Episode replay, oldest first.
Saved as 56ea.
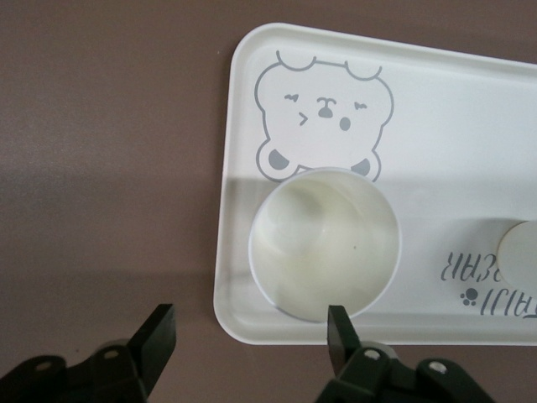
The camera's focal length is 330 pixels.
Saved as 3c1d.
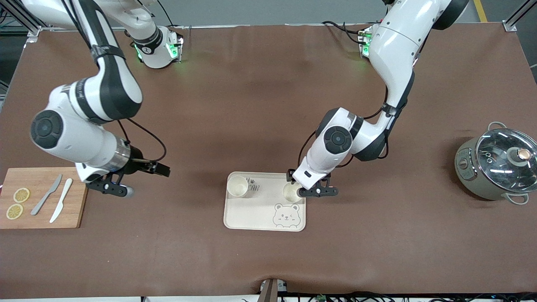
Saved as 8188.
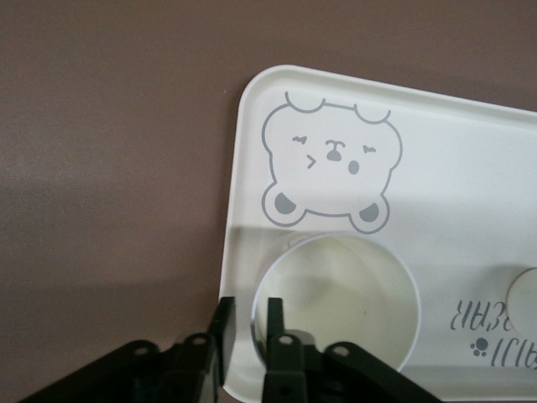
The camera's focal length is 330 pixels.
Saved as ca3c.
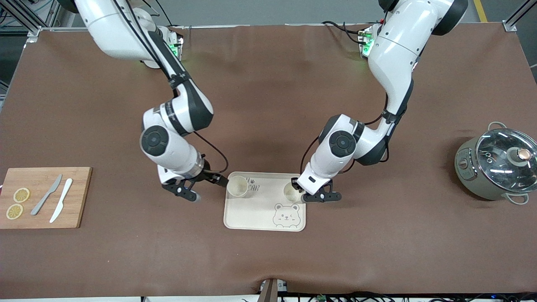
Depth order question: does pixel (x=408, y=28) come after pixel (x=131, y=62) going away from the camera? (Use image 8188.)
yes

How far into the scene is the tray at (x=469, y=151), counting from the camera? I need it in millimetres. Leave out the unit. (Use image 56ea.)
253

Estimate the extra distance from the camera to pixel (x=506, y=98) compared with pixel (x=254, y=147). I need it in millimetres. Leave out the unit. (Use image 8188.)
40

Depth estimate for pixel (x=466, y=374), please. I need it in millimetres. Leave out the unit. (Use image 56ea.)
100

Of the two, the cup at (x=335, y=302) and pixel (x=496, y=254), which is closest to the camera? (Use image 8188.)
cup at (x=335, y=302)

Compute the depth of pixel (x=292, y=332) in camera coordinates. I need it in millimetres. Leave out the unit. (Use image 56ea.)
241

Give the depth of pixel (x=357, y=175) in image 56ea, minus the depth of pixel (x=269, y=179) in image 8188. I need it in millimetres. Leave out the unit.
-59

